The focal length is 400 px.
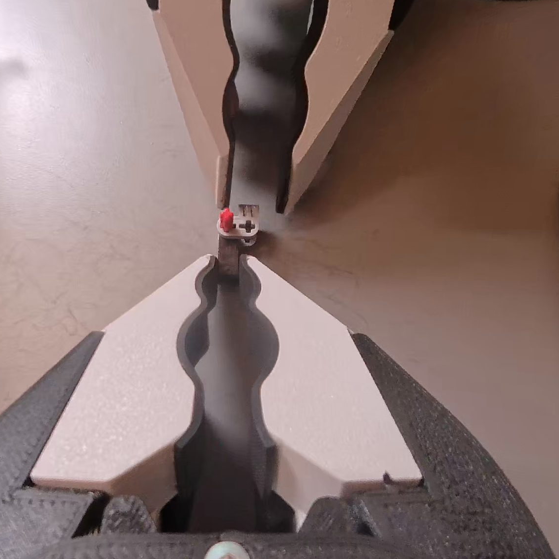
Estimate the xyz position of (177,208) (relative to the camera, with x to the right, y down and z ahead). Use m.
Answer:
(-0.044, -0.029, 0.162)

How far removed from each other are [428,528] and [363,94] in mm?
176

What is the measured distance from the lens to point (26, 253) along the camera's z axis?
14.7cm

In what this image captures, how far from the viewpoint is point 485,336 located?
0.164 meters

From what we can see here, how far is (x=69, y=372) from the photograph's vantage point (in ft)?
0.255

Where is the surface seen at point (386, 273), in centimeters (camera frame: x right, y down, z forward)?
(4.1, -0.1, 16.6)

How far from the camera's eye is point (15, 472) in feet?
0.191

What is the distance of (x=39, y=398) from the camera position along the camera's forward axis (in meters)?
0.071

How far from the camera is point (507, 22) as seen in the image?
20.9 cm

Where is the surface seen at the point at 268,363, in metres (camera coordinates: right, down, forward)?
(-0.004, 0.021, 0.097)

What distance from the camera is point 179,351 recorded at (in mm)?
87

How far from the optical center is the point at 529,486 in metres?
0.150

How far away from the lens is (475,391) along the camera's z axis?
0.516 ft
